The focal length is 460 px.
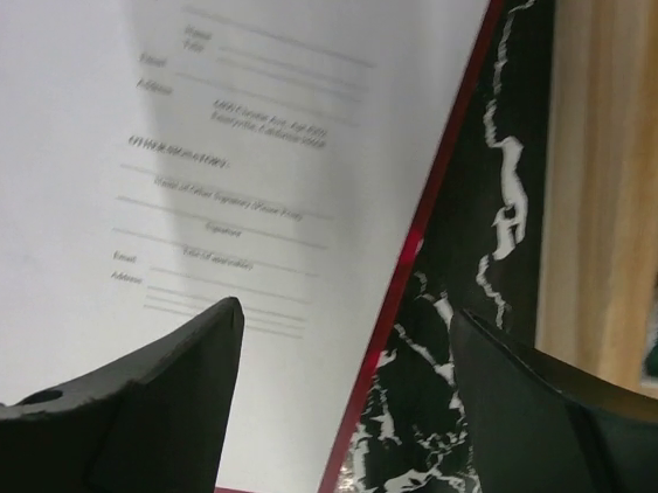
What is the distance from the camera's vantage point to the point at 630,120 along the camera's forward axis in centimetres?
13.5

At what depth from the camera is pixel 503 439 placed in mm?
96

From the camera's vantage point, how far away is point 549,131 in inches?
7.22

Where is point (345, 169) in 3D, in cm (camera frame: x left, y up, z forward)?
(-0.7, 3.1, 18.5)

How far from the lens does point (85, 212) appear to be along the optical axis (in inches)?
7.38

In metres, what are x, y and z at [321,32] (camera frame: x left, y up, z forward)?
(0.002, 0.079, 0.170)

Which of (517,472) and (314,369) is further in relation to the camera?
(314,369)

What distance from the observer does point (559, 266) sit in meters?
0.188

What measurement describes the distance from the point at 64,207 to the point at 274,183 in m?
0.084

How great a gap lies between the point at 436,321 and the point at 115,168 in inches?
5.94

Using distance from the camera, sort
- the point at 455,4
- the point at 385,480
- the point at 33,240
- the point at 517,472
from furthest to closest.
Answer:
the point at 385,480 > the point at 33,240 > the point at 455,4 > the point at 517,472

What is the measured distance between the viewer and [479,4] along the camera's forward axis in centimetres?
16.8

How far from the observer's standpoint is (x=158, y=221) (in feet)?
0.621

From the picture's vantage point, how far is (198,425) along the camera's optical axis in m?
0.106

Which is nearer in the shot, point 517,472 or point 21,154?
point 517,472

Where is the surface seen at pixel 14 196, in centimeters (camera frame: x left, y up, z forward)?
(12.4, 2.0, 18.5)

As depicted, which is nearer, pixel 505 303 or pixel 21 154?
pixel 21 154

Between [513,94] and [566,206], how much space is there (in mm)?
49

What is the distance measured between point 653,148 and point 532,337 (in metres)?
0.107

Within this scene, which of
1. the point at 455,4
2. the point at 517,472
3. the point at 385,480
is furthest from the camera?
the point at 385,480

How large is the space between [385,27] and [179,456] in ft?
0.507

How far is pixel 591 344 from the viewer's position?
166 mm

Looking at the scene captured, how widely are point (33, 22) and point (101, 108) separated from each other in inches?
1.34
